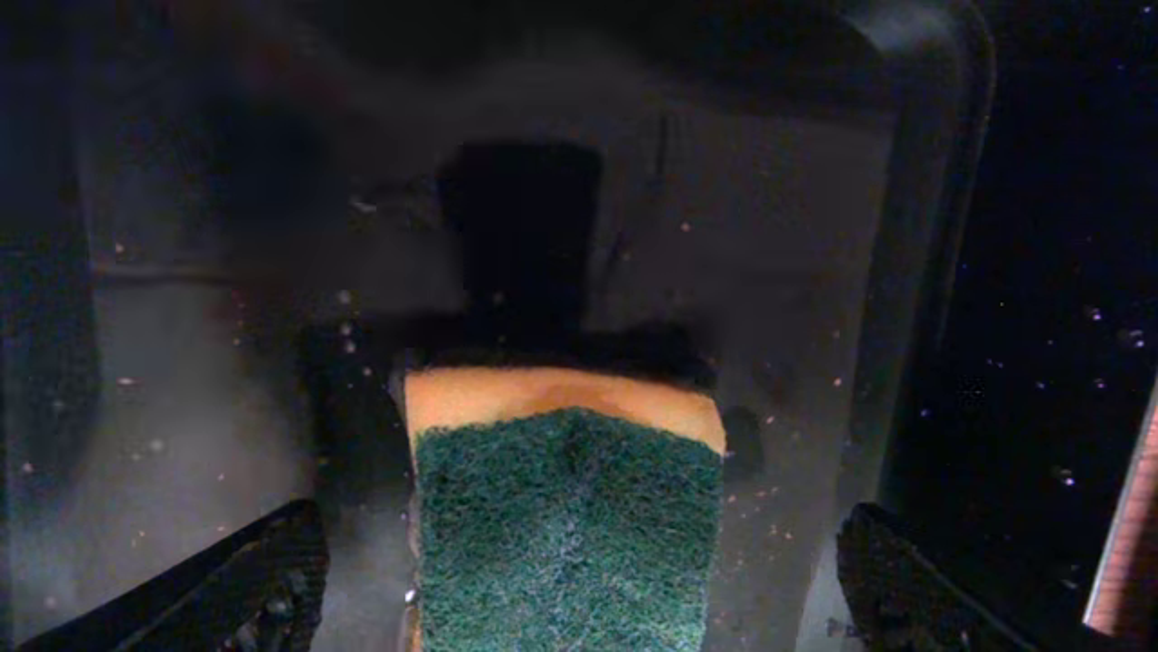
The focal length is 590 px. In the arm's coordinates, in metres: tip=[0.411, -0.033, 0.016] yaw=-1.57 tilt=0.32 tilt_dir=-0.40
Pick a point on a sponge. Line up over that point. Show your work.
Sponge: at (569, 495)
Spot straight below the gripper: (578, 534)
Gap right in the picture ≈ -0.002 m
Gap up in the picture ≈ 0.009 m
Picture right, in the arm's axes = (cos(yaw), sin(yaw)) = (cos(-1.57), sin(-1.57)) = (0.001, -1.000)
Picture up, in the arm's axes = (-sin(yaw), cos(yaw)) = (1.000, 0.001)
Move = gap right * picture right + gap up * picture up = -0.002 * (0.001, -1.000) + 0.009 * (1.000, 0.001) = (0.009, 0.002) m
New position = tip + move = (0.411, -0.033) + (0.009, 0.002) = (0.420, -0.031) m
Length of the move = sqrt(0.009^2 + 0.002^2) = 0.009 m
Lined up to begin with (within 0.02 m)? 0.009 < 0.02, so yes
